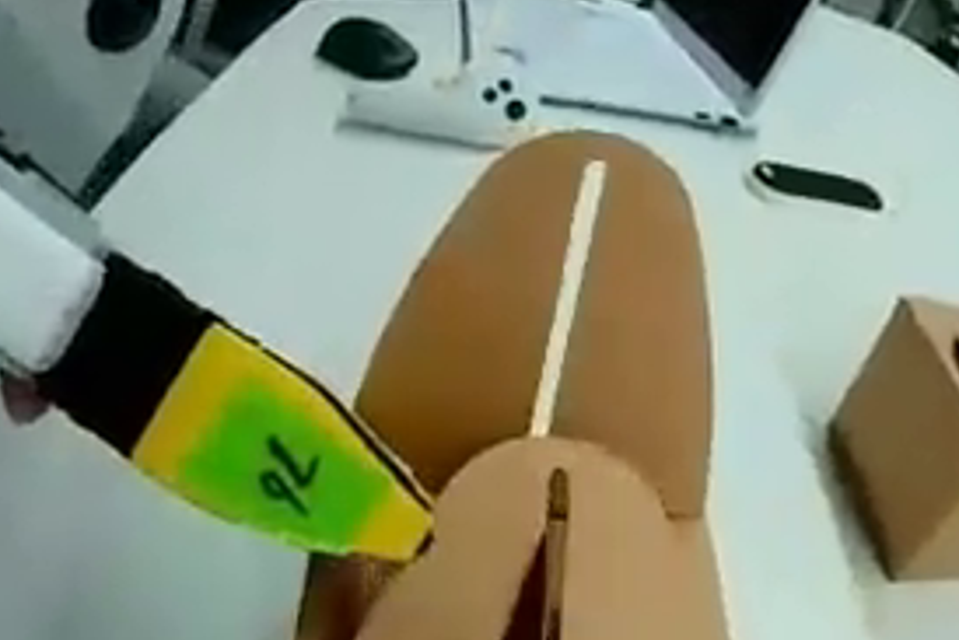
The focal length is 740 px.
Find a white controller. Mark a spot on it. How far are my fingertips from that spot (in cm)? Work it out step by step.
Where the fingertips would meet: pixel (599, 633), depth ≈ 12.8 cm
White controller: pixel (488, 110), depth ≈ 48.4 cm
Ahead = object depth - fingertip depth = 48.4 - 12.8 = 35.6 cm
Right of the fingertips ≈ -4.5 cm
Down from the fingertips ≈ -20.6 cm
Distance = sqrt(ahead^2 + right^2 + down^2) = sqrt(35.6^2 + (-4.5)^2 + (-20.6)^2) = 41.4 cm
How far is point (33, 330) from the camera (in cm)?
8.4
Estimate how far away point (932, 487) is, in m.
0.258
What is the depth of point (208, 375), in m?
0.090
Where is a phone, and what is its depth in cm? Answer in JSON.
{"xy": [782, 180], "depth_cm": 54.5}
